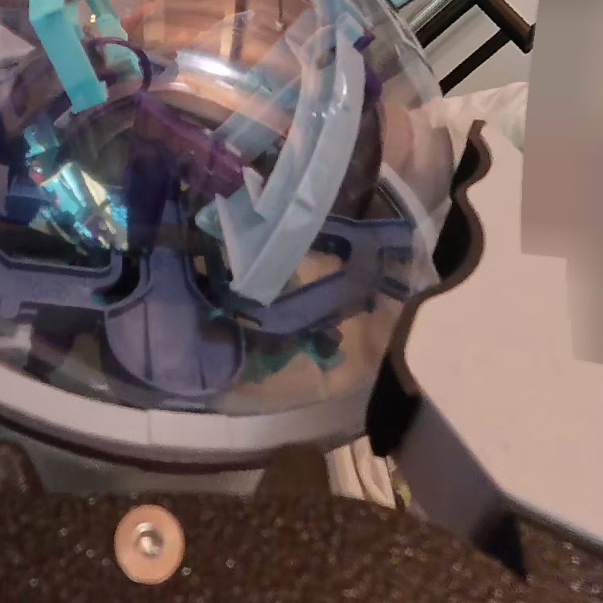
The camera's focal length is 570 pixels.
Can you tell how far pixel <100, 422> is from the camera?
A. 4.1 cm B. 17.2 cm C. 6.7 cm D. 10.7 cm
D. 10.7 cm
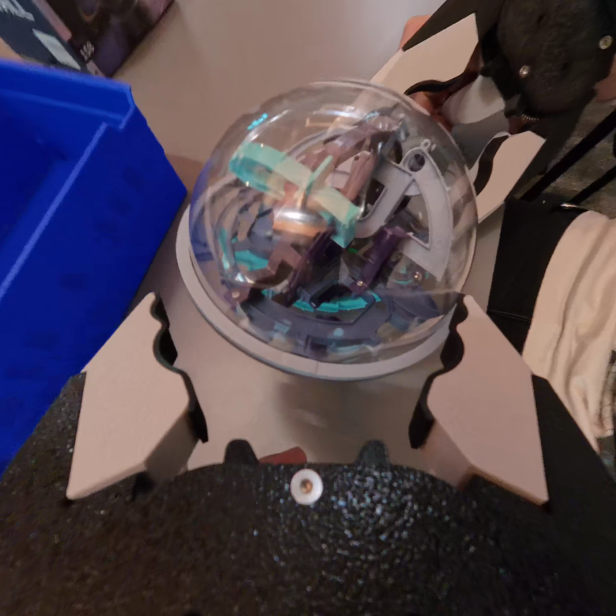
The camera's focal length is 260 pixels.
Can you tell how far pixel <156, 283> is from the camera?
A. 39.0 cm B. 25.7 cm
B. 25.7 cm
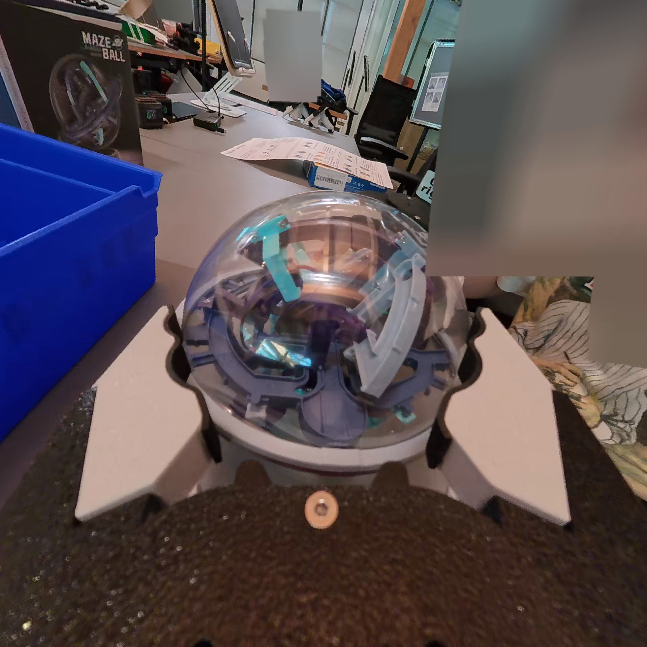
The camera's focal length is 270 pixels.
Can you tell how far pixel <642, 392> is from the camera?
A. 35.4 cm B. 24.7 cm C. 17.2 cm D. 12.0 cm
B. 24.7 cm
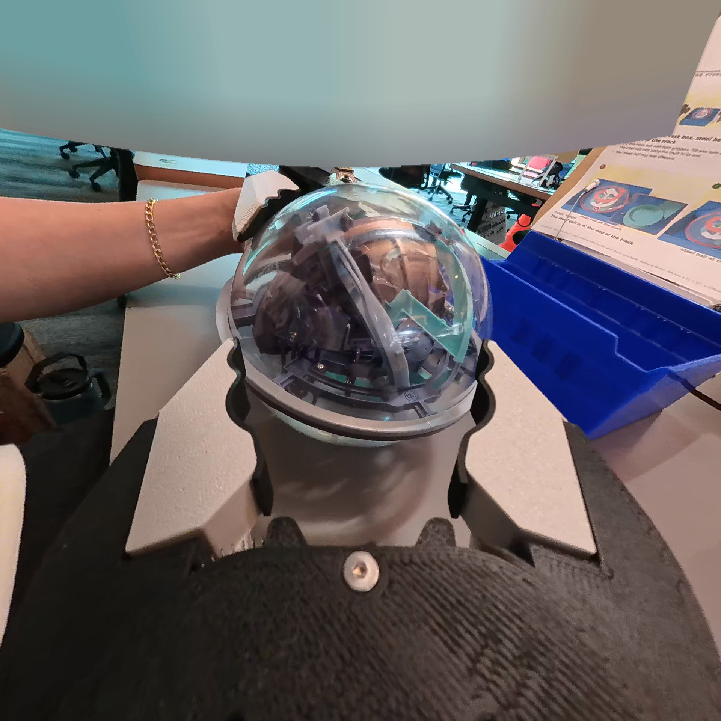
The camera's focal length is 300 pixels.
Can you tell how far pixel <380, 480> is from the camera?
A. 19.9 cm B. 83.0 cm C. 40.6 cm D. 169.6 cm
A. 19.9 cm
